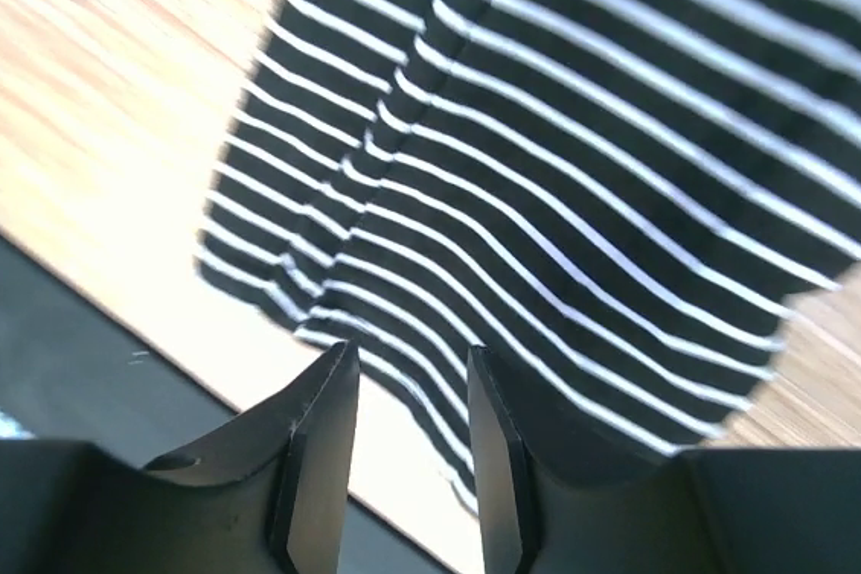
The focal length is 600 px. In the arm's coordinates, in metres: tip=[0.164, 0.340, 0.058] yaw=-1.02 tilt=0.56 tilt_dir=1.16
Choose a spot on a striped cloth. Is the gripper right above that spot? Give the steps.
Striped cloth: at (567, 143)
Where the gripper would land: (446, 301)
Gap right in the image ≈ 0.030 m
Gap up in the image ≈ 0.049 m
Image right, in the arm's axes = (cos(yaw), sin(yaw)) = (cos(-1.02), sin(-1.02)) = (0.523, -0.852)
Image up, in the arm's axes = (-sin(yaw), cos(yaw)) = (0.852, 0.523)
Move = gap right * image right + gap up * image up = 0.030 * (0.523, -0.852) + 0.049 * (0.852, 0.523) = (0.057, 0.000) m
New position = tip + move = (0.164, 0.340) + (0.057, 0.000) = (0.221, 0.340) m
Length of the move = sqrt(0.057^2 + 0.000^2) = 0.057 m
Lined up (within 0.02 m)? 0.057 >= 0.02, so no
